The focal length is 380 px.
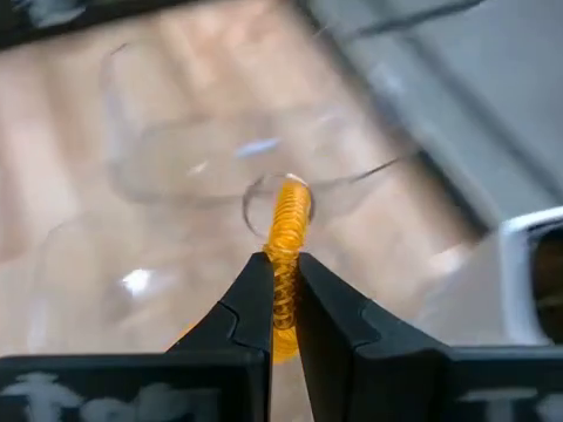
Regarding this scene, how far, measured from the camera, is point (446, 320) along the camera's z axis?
0.311 meters

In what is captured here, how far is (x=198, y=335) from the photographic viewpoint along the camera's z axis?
61mm

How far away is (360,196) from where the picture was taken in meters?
0.416

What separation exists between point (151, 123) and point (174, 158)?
0.055 metres

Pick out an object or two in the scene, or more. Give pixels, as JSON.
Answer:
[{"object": "orange ring", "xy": [287, 239]}, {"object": "clear tray", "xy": [173, 176]}]

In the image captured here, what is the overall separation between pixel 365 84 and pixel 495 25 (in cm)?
199.0

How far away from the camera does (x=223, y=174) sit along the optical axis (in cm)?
40.6

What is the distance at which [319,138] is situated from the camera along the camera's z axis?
1.455 ft

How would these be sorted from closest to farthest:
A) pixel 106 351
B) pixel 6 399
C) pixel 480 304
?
pixel 6 399
pixel 480 304
pixel 106 351

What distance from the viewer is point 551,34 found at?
2032 mm

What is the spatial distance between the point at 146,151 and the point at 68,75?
0.151 metres

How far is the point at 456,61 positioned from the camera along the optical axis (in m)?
1.856

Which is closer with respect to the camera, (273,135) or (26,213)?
(26,213)

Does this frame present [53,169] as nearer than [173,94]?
Yes

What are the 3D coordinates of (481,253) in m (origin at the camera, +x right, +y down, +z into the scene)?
(0.146, 0.031, 0.290)

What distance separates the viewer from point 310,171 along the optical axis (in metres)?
0.422

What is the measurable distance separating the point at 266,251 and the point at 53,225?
332 millimetres

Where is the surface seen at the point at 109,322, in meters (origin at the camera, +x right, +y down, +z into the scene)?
(-0.151, 0.098, 0.323)
